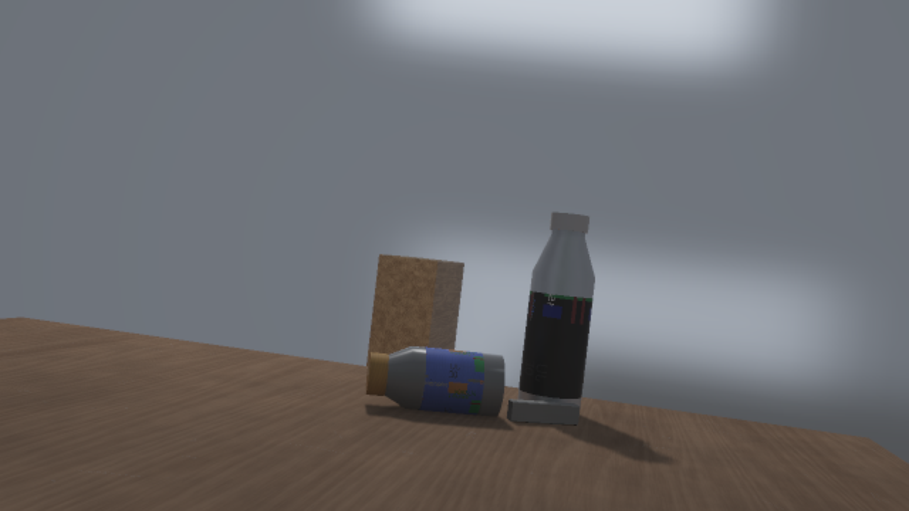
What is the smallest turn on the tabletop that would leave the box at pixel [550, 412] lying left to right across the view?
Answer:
16 degrees.
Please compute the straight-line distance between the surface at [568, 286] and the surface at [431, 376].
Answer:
12.9 centimetres.
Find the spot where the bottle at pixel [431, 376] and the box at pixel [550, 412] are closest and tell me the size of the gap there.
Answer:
0.7 centimetres.
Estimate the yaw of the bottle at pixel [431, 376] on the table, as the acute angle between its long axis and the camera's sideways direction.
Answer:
8 degrees.
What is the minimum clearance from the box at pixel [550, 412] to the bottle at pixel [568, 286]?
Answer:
1.4 centimetres.
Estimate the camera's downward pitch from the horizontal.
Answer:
0 degrees.
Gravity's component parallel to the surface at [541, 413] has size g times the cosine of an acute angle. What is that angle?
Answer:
0 degrees.
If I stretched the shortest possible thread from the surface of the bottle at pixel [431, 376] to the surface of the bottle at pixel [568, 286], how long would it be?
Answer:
2.8 centimetres.
